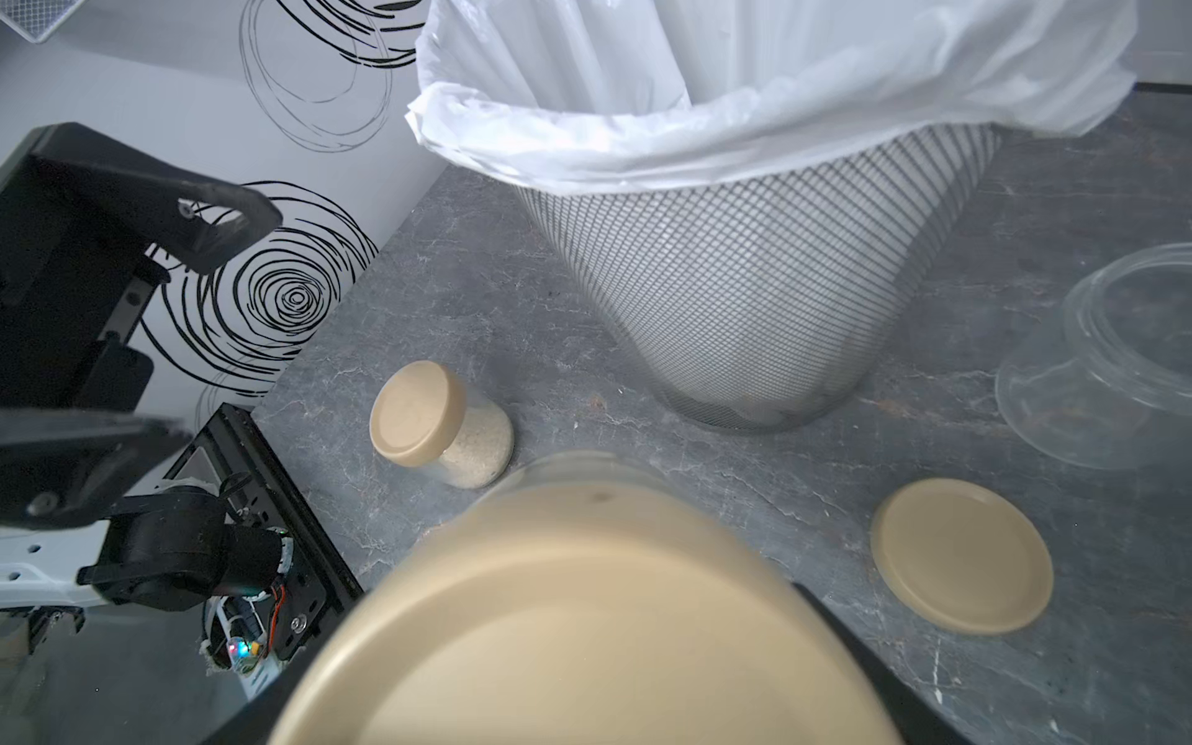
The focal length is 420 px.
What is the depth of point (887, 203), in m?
0.138
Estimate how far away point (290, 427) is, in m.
0.567
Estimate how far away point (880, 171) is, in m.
0.124
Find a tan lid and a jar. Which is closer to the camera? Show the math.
Tan lid: pixel (962, 557), depth ≈ 25.0 cm
Jar: pixel (441, 428), depth ≈ 32.5 cm
Depths: 25.0 < 32.5
Answer: tan lid
